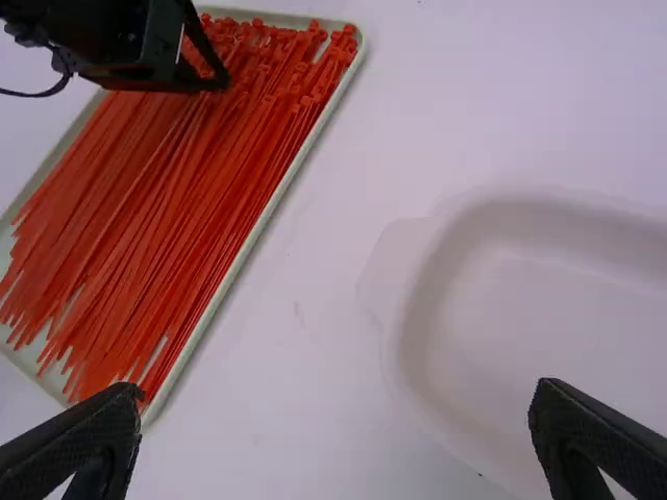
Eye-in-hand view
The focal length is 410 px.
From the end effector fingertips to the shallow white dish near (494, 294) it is 17.0 cm.
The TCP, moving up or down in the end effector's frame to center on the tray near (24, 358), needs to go 14.2 cm down.
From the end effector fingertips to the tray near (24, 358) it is 34.0 cm.
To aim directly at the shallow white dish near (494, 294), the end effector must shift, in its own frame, down.
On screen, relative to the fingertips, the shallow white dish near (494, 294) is higher.
